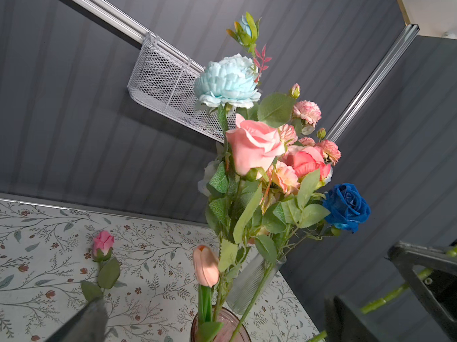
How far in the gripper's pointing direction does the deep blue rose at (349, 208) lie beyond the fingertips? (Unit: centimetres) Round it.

The fingertips would draw level with the deep blue rose at (349, 208) after a forward move of 21 centimetres.

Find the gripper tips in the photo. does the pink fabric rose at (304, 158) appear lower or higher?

In the photo, the pink fabric rose at (304, 158) appears higher than the gripper tips.

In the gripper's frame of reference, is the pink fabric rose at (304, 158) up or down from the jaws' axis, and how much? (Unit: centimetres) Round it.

The up/down move of the end effector in its own frame that lines it up with the pink fabric rose at (304, 158) is 4 centimetres down.

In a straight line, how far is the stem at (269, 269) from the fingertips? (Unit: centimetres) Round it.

The Euclidean distance from the gripper fingertips to the stem at (269, 269) is 26 centimetres.

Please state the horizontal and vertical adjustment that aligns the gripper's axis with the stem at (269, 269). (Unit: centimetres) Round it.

To center the stem at (269, 269) on the tool axis, the gripper moves 8 centimetres to the right and 17 centimetres down.

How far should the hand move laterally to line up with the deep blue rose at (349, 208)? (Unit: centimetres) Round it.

Laterally, the deep blue rose at (349, 208) lies away from the gripper tips by 20 centimetres to the right.

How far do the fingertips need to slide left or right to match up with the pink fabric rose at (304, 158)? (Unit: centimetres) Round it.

The off-center distance of the pink fabric rose at (304, 158) from the gripper centerline is 14 centimetres to the right.

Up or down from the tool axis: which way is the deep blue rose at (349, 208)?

To aim directly at the deep blue rose at (349, 208), the end effector must shift, in its own frame, down.

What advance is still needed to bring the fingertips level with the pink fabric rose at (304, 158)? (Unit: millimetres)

Along the gripper's pointing direction, the pink fabric rose at (304, 158) lies ahead of the fingertips by 261 millimetres.

